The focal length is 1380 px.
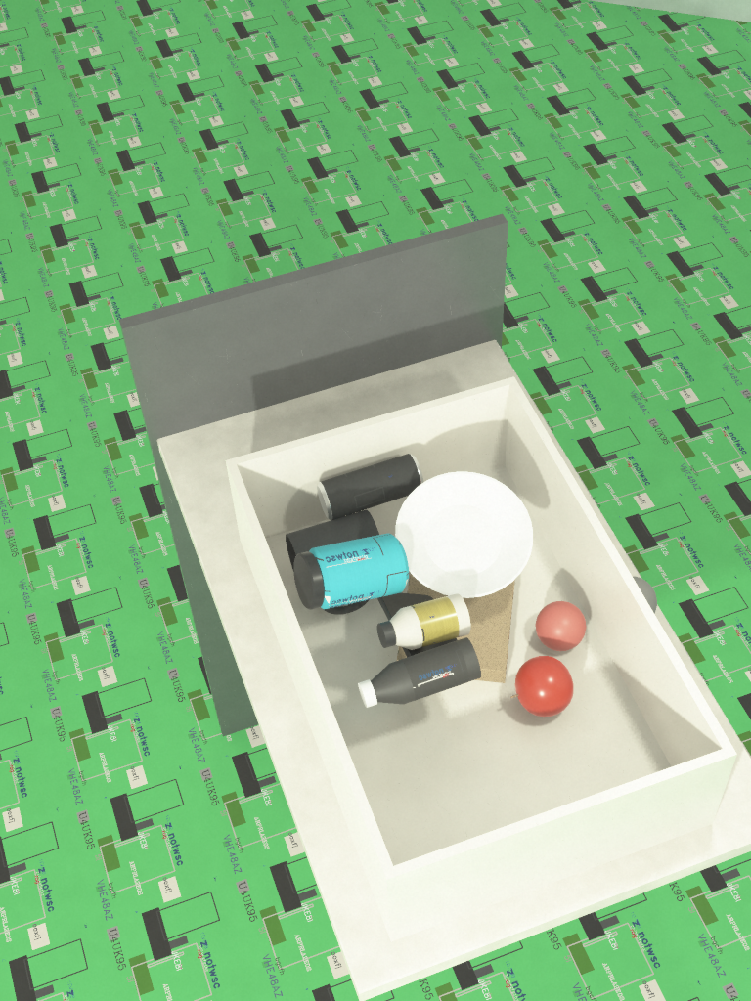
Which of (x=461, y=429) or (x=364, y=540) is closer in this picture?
(x=364, y=540)

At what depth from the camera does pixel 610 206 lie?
3650 mm

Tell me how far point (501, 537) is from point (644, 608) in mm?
215

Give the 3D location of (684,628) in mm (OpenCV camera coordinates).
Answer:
(633, 261, 2821)

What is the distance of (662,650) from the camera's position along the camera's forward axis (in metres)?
1.57

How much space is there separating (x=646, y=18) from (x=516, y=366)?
153.1cm

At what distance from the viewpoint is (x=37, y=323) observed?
3.45 metres

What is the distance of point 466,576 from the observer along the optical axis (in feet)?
5.58

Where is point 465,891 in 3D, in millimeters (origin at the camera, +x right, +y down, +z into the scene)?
(98, 425, 1500)

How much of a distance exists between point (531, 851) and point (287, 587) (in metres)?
0.53

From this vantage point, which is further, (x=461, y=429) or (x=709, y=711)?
(x=461, y=429)

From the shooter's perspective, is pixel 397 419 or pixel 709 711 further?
pixel 397 419

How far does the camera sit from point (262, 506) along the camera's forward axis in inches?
72.34

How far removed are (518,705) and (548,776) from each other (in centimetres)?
10.2

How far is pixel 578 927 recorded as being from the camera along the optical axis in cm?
243.9

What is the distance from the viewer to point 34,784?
104.34 inches

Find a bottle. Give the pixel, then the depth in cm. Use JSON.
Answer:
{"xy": [422, 674], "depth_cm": 157.7}

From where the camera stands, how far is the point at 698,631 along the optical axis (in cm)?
281.6

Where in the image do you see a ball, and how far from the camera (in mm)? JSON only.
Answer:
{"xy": [560, 626], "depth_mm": 1716}
